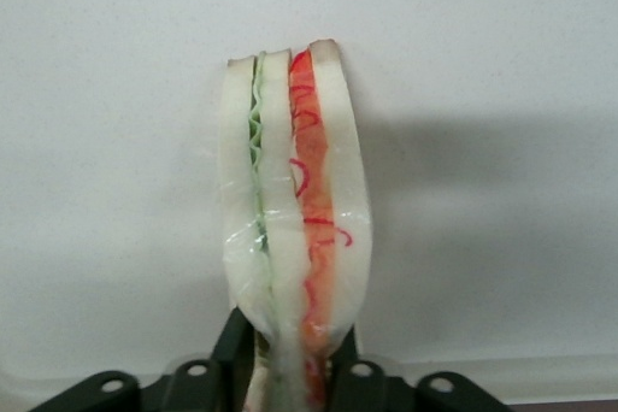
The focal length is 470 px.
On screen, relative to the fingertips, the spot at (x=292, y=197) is higher.
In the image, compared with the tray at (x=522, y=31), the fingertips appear lower.
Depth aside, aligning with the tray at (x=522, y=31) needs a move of 9 cm right and 11 cm up.
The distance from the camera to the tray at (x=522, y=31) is 19 cm.
